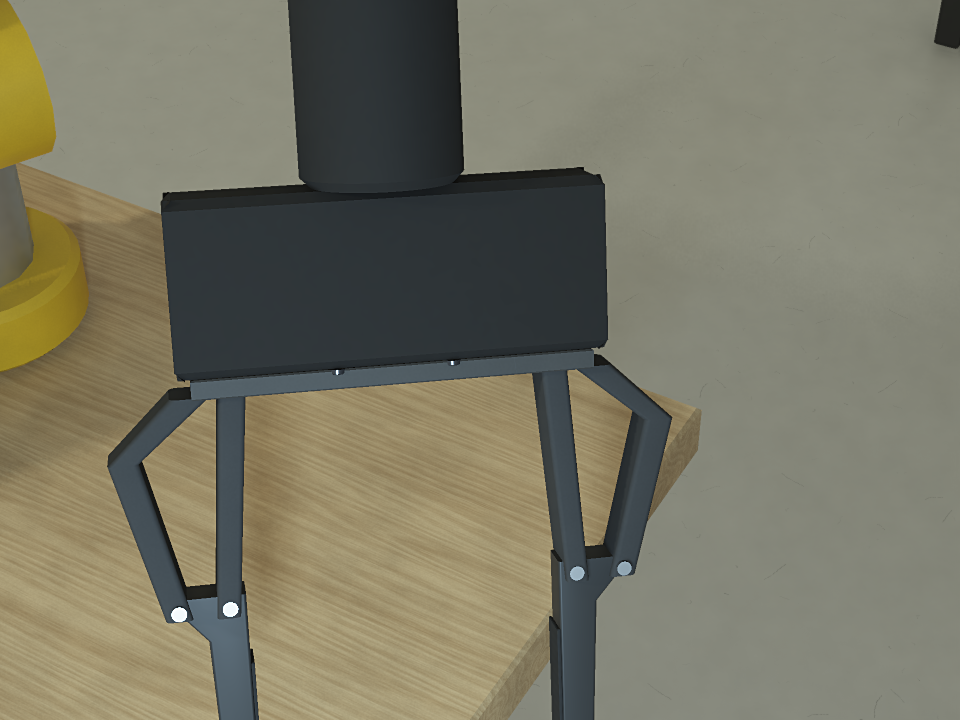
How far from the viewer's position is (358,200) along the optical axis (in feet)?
1.558

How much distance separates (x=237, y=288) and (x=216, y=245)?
1.4 cm

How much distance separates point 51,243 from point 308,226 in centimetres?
39.7

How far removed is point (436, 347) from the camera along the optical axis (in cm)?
48.8

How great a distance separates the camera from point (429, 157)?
46.7 centimetres

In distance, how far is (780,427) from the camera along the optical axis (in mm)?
1988

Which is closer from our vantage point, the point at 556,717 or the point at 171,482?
the point at 556,717

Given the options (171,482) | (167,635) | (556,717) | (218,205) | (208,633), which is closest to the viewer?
(218,205)

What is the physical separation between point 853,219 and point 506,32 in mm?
707

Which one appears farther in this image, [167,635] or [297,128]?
[167,635]

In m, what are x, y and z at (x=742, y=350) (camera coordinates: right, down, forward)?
(0.328, -0.012, 2.097)

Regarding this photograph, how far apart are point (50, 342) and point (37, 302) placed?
0.081ft

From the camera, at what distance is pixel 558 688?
0.527m

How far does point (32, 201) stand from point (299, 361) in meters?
0.491

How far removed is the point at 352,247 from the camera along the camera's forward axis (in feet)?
1.566

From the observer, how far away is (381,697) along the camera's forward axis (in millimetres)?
660

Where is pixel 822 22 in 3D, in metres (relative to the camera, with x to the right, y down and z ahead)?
(0.557, -0.549, 2.729)

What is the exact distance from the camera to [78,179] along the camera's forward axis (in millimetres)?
2404

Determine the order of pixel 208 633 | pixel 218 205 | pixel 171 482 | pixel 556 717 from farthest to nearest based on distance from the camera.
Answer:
pixel 171 482 > pixel 556 717 > pixel 208 633 > pixel 218 205

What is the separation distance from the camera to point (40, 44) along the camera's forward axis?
106.34 inches

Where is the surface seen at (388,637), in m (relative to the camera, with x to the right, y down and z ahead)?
(-0.037, 0.113, 0.683)

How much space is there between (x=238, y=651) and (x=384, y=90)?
174mm
